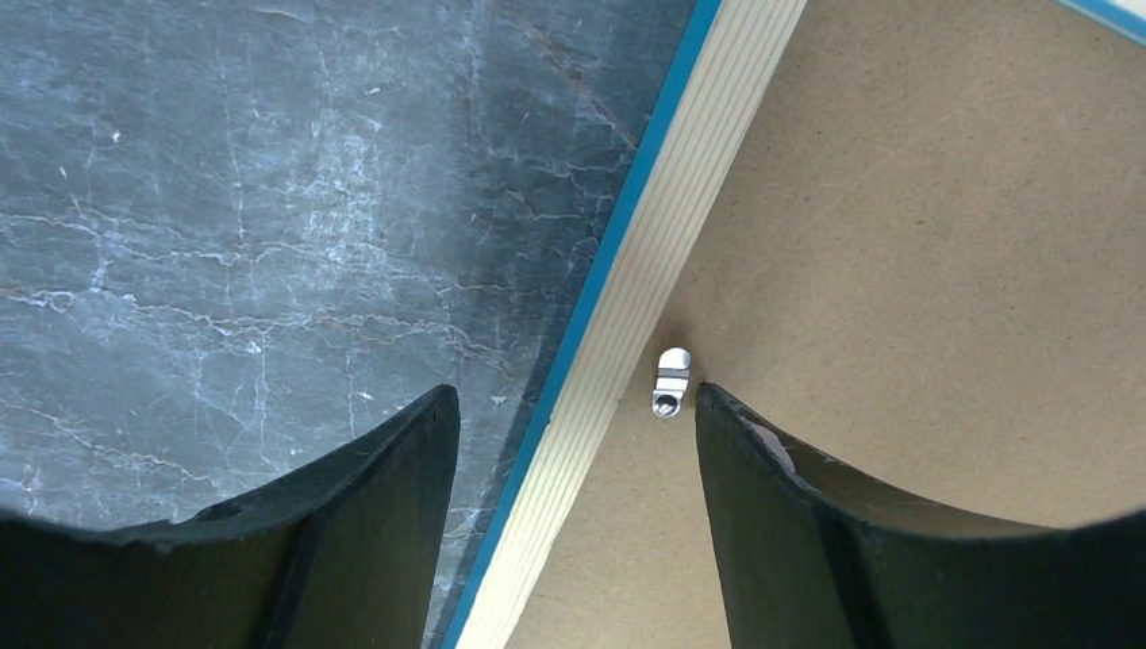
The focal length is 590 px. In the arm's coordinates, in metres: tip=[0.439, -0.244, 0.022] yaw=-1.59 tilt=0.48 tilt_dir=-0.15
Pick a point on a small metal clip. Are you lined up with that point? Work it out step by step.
Small metal clip: pixel (669, 383)
Going straight down, the gripper lands at: (574, 399)
Gap right in the picture ~ 0.025 m
Gap up in the picture ~ 0.002 m
Picture right, in the arm's axes = (cos(yaw), sin(yaw)) = (cos(-1.59), sin(-1.59)) = (-0.019, -1.000)
Picture up, in the arm's axes = (-sin(yaw), cos(yaw)) = (1.000, -0.019)
Move = gap right * picture right + gap up * picture up = 0.025 * (-0.019, -1.000) + 0.002 * (1.000, -0.019) = (0.002, -0.025) m
Goal = tip + move = (0.439, -0.244) + (0.002, -0.025) = (0.441, -0.269) m
Length of the move = sqrt(0.002**2 + (-0.025)**2) = 0.025 m
Lined up (within 0.02 m)? 0.025 >= 0.02, so no
